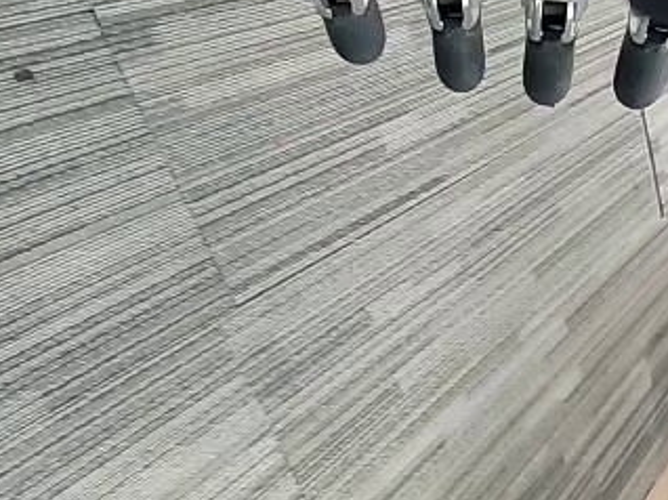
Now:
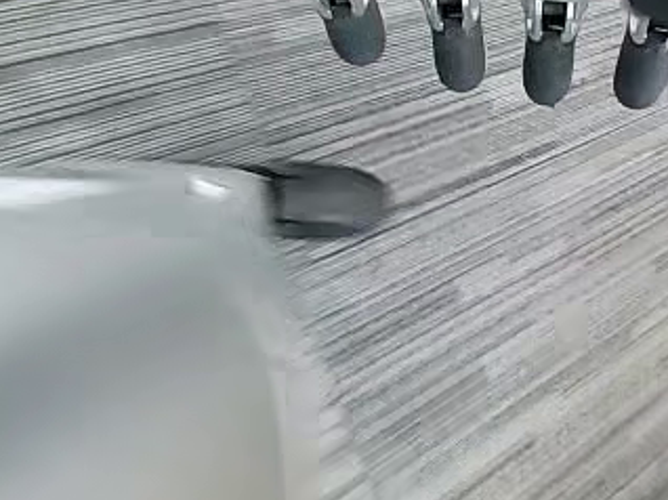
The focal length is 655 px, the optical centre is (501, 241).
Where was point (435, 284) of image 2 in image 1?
[351, 312]
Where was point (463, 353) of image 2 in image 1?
[378, 372]
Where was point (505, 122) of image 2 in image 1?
[399, 162]
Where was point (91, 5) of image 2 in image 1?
[9, 88]
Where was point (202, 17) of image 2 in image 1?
[116, 91]
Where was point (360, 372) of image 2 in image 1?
[289, 401]
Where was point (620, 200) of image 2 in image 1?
[501, 220]
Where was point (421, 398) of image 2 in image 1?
[344, 417]
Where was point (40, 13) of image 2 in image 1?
out of view
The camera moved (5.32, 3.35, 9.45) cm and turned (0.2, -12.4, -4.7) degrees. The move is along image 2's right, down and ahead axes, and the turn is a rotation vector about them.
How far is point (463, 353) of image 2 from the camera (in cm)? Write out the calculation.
Same point in image 1: (378, 372)
Lens distortion: small
With the camera's turn undone = (378, 372) rotated by (-0.2, 12.4, 4.7) degrees = (511, 367)
Parallax in x = 511 - 463 = 48 px
Pixels from centre = 511 - 501 = 10 px
Depth = (focal length * move right - pixels from centre * move ahead) / parallax = (655 * 5.32 - 10 * 9.45) / 48 = (3484.6 - 94.5) / 48 = 3390.1 / 48 = 70.6 cm
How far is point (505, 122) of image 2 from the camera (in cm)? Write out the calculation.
Same point in image 1: (399, 162)
Lens distortion: small
With the camera's turn undone = (399, 162) rotated by (-0.2, 12.4, 4.7) degrees = (548, 163)
Parallax in x = 548 - 505 = 43 px
Pixels from centre = 548 - 501 = 47 px
Depth = (focal length * move right - pixels from centre * move ahead) / parallax = (655 * 5.32 - 47 * 9.45) / 43 = (3484.6 - 444.15) / 43 = 3040.45 / 43 = 70.7 cm
